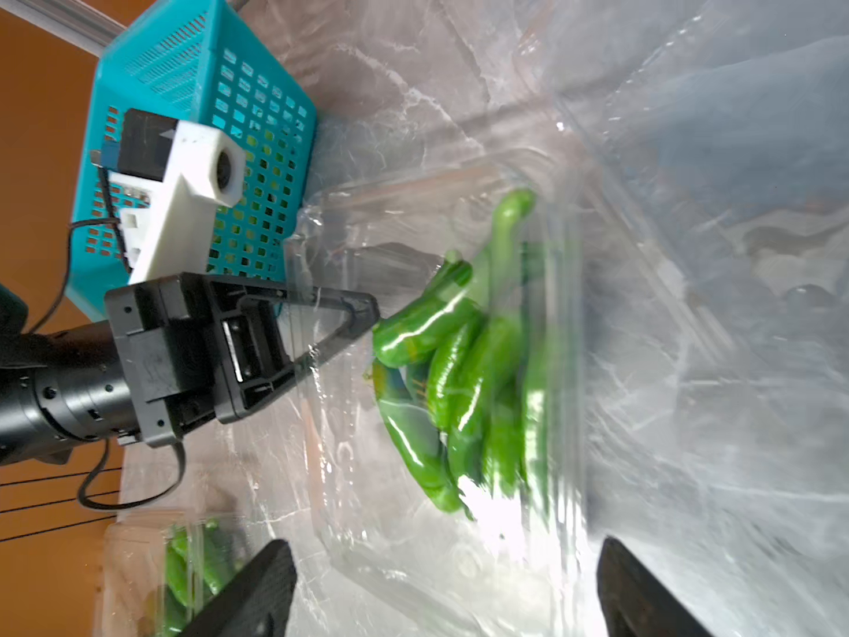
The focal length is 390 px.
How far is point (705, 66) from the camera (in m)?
0.172
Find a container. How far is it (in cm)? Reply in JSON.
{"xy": [475, 569], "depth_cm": 22.0}
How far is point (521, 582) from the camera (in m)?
0.202
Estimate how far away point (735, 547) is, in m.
0.152
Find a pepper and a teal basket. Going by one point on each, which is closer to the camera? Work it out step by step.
Pepper: pixel (452, 352), depth ≈ 17.2 cm
Teal basket: pixel (244, 97), depth ≈ 28.3 cm
Comparison: 17.2 < 28.3
Closer to the camera: pepper
